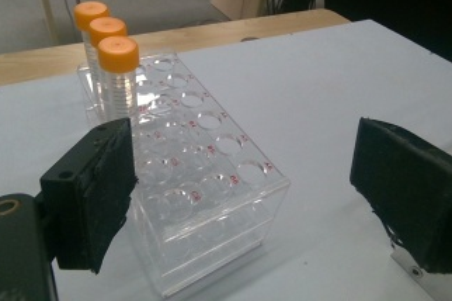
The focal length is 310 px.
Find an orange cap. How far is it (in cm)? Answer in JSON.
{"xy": [118, 47], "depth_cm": 15.7}
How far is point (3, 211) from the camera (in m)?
0.063
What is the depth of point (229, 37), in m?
0.488
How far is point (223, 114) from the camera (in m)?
0.208
